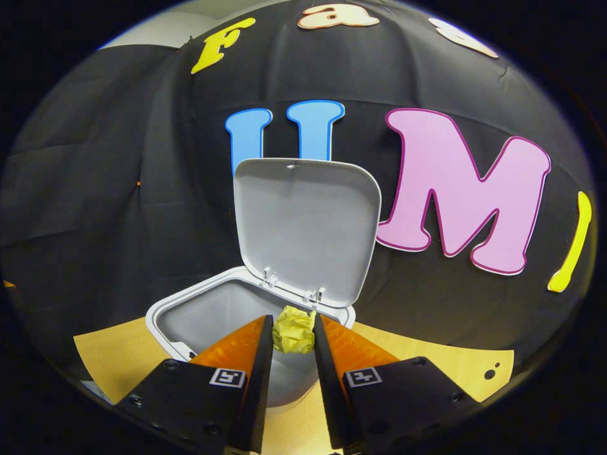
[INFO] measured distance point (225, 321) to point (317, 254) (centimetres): 23.5
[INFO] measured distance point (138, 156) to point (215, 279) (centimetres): 57.1
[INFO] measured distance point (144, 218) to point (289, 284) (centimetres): 66.0
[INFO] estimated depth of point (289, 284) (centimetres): 29.1
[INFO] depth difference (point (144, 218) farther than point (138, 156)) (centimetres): 12.4
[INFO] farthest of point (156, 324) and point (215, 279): point (215, 279)
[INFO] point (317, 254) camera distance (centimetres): 24.8
